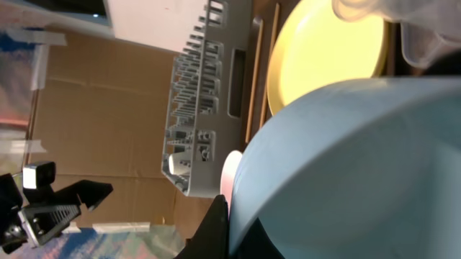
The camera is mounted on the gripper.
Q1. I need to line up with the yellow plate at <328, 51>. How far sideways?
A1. 12 cm to the right, roughly.

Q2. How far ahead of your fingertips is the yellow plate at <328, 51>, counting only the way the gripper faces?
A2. That'd be 22 cm.

